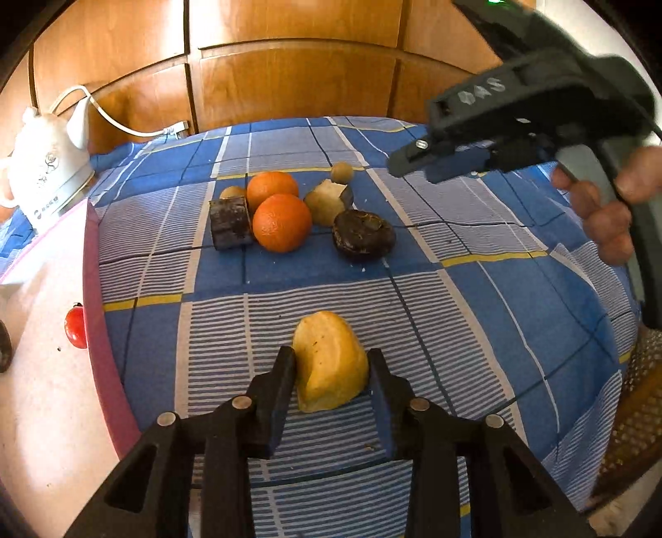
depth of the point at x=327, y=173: 253 millimeters.
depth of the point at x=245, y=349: 126 millimeters.
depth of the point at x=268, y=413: 71 millimeters.
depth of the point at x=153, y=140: 337 millimeters.
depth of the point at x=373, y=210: 217 millimeters.
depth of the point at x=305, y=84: 354 millimeters.
